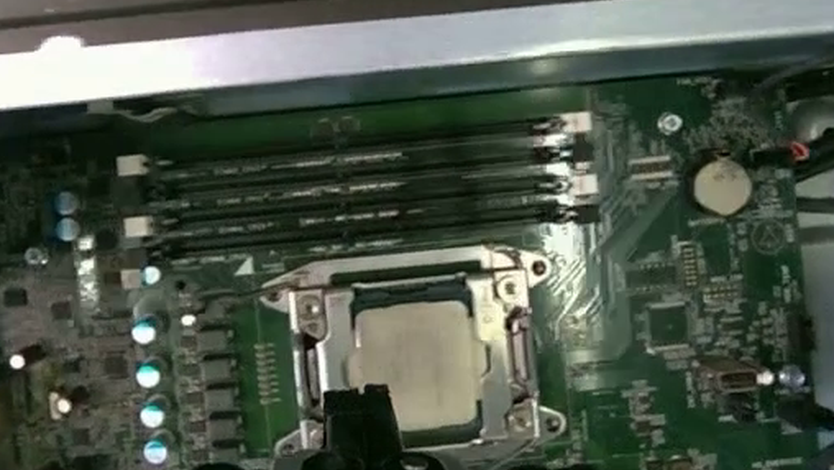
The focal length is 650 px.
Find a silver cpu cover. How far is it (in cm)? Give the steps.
Pixel: (430, 324)
Edge pixels: (296, 372), (533, 349)
Size in pixels = √((533 − 296)² + (372 − 349)²) = 238 px
Physical size ≈ 8.2 cm
Distance from the camera = focal length × physical size ÷ size in pixels = 650 × 8.2 ÷ 238 = 22.4 cm
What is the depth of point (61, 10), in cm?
7.9
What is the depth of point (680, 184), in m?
0.231
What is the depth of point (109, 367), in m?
0.228
